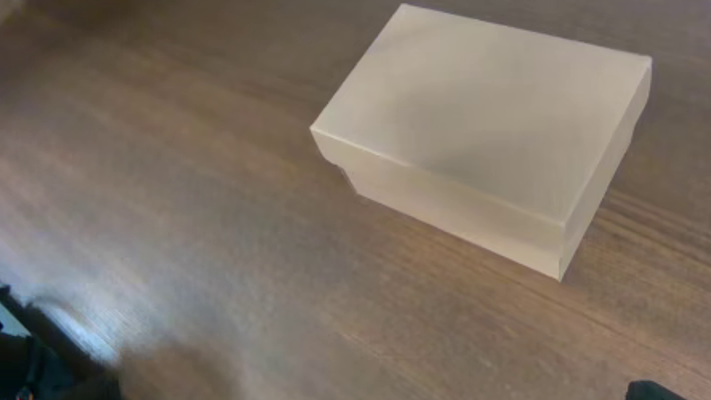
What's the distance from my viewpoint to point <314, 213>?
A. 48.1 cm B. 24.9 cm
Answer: A
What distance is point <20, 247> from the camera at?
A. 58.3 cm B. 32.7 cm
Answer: A
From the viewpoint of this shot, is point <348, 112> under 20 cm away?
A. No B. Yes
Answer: A
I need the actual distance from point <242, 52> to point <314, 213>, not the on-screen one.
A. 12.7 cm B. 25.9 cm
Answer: B
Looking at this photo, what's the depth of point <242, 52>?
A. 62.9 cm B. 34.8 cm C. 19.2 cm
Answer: A
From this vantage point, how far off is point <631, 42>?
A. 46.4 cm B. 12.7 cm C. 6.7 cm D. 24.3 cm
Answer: A
